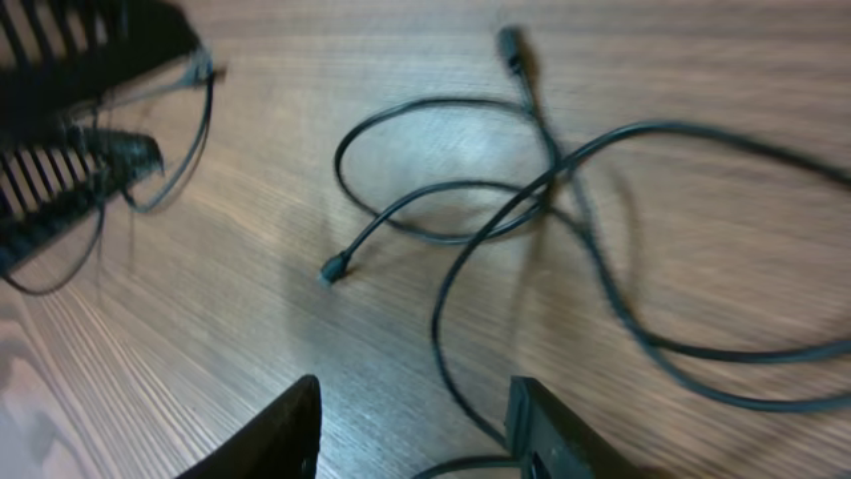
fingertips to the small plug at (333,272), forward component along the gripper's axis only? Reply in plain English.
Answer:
In the pointing direction, the distance still to close between the jaws and the small plug at (333,272) is 12.7 cm.
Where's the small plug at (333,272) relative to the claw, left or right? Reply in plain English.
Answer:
Horizontally, the small plug at (333,272) is offset from the gripper to the left.
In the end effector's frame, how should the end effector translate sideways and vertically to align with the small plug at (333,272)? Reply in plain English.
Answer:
The alignment correction needed for the small plug at (333,272) in gripper coordinates is 4.7 cm left and 3.9 cm down.
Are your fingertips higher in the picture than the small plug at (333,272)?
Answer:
No.
